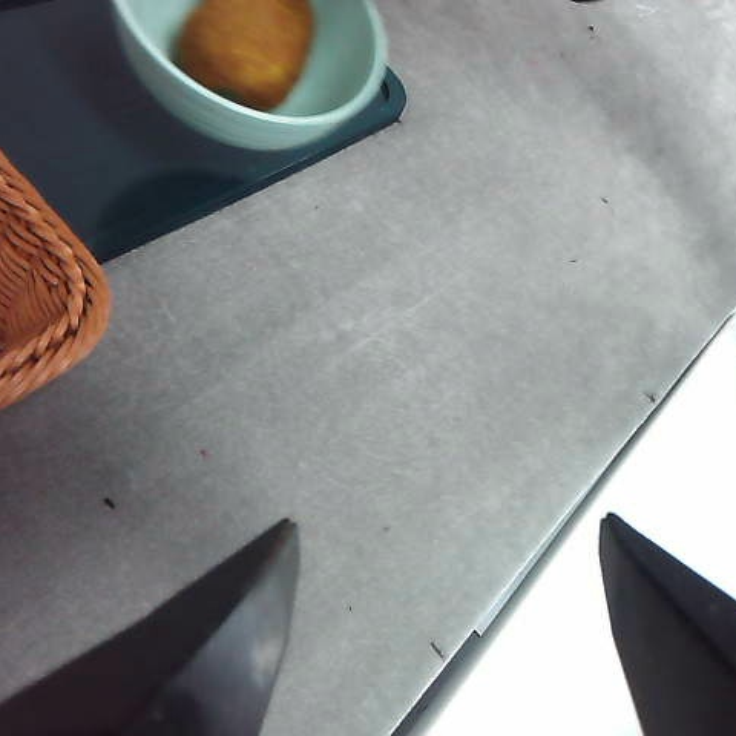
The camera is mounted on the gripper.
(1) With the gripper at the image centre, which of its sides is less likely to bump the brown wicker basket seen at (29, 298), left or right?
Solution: right
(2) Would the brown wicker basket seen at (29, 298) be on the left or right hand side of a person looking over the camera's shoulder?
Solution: left
